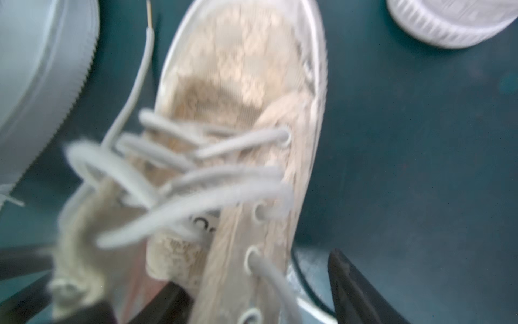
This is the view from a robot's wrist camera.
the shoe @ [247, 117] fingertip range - 7 cm
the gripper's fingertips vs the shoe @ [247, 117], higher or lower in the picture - lower
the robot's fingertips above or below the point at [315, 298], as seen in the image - above
